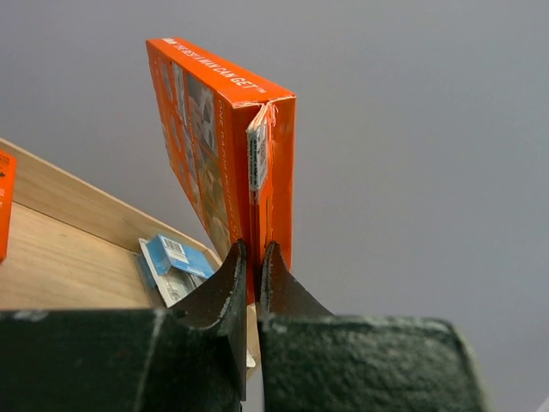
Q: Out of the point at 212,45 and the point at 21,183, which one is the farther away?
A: point at 212,45
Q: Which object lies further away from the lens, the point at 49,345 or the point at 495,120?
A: point at 495,120
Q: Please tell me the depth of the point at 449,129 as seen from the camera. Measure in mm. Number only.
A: 549
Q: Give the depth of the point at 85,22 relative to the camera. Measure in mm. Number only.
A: 487
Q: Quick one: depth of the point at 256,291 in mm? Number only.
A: 90
